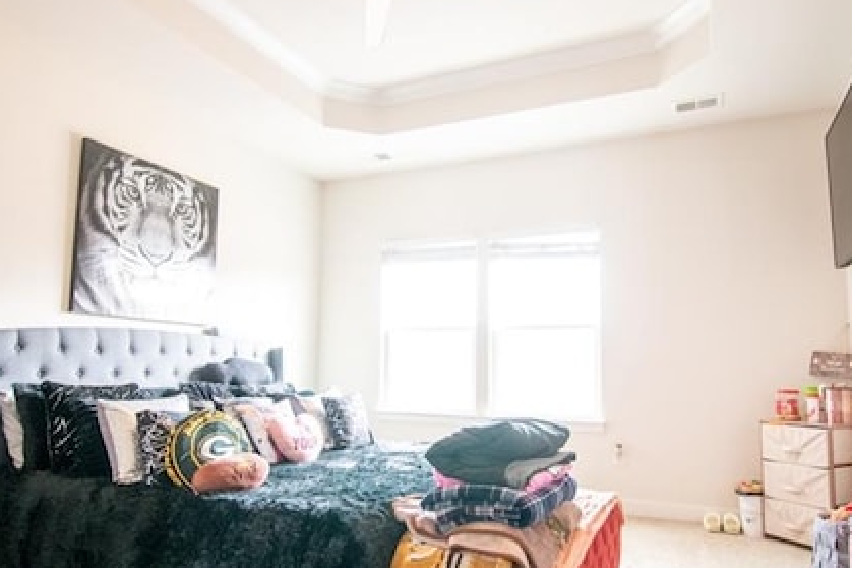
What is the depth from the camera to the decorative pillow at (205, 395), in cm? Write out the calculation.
Edge pixels: (181, 391), (232, 394)
Physical span parallel to the image plane ≈ 29.0 cm
Span in pixels = √((232 − 181)² + (394 − 391)²) = 51 px
Focal length ≈ 580 px
Distance from the camera = focal length × physical span ÷ span in pixels = 580 × 29.0 ÷ 51 = 329.8 cm
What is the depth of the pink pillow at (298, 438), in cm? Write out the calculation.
Edge pixels: (268, 437), (324, 437)
Physical span parallel to the image plane ≈ 29.3 cm
Span in pixels = 324 − 268 = 56 px
Distance from the camera = focal length × physical span ÷ span in pixels = 580 × 29.3 ÷ 56 = 303.5 cm
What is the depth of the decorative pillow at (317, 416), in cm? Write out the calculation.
Edge pixels: (302, 391), (328, 450)
Physical span parallel to the image plane ≈ 38.3 cm
Span in pixels = √((328 − 302)² + (450 − 391)²) = 64 px
Distance from the camera = focal length × physical span ÷ span in pixels = 580 × 38.3 ÷ 64 = 347.1 cm
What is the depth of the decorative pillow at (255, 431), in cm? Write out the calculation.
Edge pixels: (268, 399), (268, 461)
Physical span parallel to the image plane ≈ 31.5 cm
Span in pixels = 461 − 399 = 62 px
Distance from the camera = focal length × physical span ÷ span in pixels = 580 × 31.5 ÷ 62 = 294.7 cm
